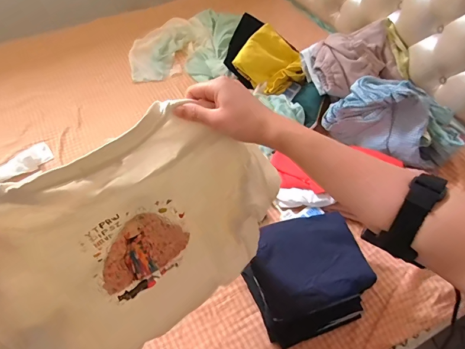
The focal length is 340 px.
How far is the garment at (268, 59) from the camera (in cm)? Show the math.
Endpoints: (254, 33), (302, 80)
Actual span ~ 25.6 cm
Apparent span = sqrt((302 - 254)**2 + (80 - 33)**2) = 67 px
Depth = focal length * actual span / apparent span = 340 * 25.6 / 67 = 129.9 cm
